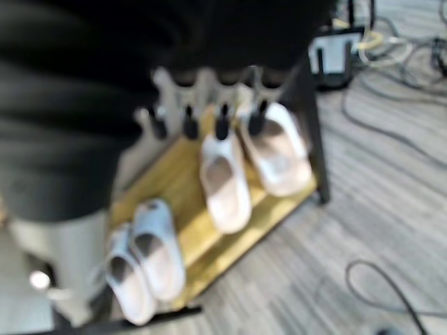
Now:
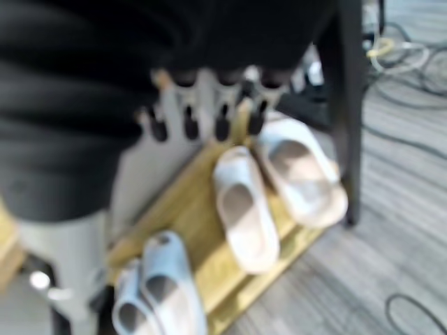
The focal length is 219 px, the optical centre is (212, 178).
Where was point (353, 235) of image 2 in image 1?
[324, 212]
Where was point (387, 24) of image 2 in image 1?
[378, 18]
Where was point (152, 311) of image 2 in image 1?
[139, 264]
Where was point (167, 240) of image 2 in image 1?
[155, 206]
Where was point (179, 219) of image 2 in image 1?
[168, 189]
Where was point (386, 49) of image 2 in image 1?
[374, 42]
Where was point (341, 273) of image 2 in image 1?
[310, 244]
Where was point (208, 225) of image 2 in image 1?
[193, 194]
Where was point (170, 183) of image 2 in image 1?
[160, 156]
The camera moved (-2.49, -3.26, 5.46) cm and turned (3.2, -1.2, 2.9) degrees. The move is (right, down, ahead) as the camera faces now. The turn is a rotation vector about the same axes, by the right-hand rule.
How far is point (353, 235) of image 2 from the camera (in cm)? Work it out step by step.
In image 1: (324, 212)
Lens distortion: small
Corrected for the turn = (324, 212) rotated by (-3.2, 1.2, -2.9) degrees = (333, 219)
Shift in x = 333 − 353 = -20 px
Pixels from centre = 333 − 212 = 121 px
Depth = (focal length × move right − pixels from centre × move ahead) / shift = (219 × (-2.49) − 121 × 5.46) / (-20) = (-545.31 − 660.66) / (-20) = -1205.97 / (-20) = 60.3 cm
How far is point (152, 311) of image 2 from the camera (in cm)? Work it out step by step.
In image 1: (139, 264)
Lens distortion: small
Corrected for the turn = (139, 264) rotated by (-3.2, 1.2, -2.9) degrees = (147, 281)
Shift in y = 281 − 311 = -30 px
Pixels from centre = 281 − 178 = 103 px
Depth = (focal length × move down − pixels from centre × move ahead) / shift = (219 × (-3.26) − 103 × 5.46) / (-30) = (-713.94 − 562.38) / (-30) = -1276.32 / (-30) = 42.5 cm
